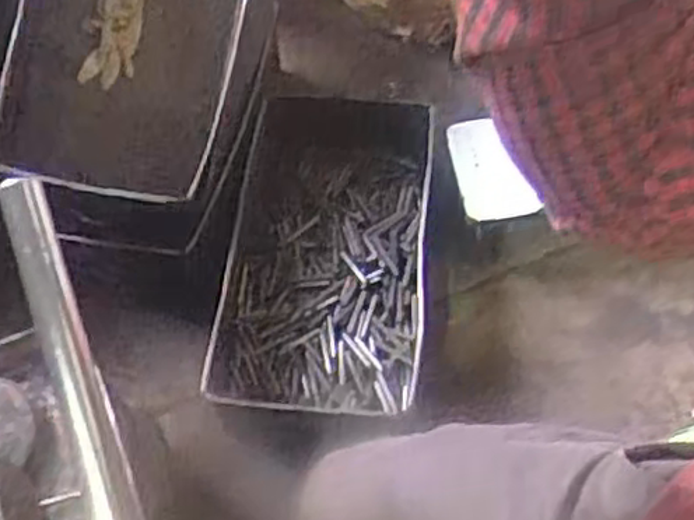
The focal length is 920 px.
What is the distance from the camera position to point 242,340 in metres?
1.552

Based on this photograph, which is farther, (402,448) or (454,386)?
(454,386)

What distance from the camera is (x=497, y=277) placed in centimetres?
164.5

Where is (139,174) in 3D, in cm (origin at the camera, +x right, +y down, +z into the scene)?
(-36.9, -15.3, 162.3)

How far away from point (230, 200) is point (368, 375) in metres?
0.396

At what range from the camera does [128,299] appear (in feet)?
5.098

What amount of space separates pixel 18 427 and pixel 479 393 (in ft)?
2.554

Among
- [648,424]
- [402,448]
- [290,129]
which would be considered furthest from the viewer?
[290,129]

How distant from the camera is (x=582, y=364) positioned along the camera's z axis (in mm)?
1567

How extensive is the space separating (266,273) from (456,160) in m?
0.386

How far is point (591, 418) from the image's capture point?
1.507 m

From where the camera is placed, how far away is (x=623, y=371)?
5.100 feet

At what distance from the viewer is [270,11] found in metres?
1.771

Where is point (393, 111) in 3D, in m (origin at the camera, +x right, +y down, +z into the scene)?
(0.087, -0.276, 1.701)

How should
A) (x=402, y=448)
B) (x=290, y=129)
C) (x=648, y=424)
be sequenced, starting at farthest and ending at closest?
(x=290, y=129) → (x=648, y=424) → (x=402, y=448)

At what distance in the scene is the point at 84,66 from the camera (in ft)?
5.072

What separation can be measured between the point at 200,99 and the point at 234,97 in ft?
0.397

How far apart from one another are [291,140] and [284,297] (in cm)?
28.4

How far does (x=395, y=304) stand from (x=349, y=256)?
0.394 ft

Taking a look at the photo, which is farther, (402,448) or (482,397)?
(482,397)

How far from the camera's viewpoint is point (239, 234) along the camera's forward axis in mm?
1612

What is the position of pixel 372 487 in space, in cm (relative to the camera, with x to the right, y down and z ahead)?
(2.1, 18.8, 75.8)

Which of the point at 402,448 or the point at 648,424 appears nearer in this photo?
the point at 402,448
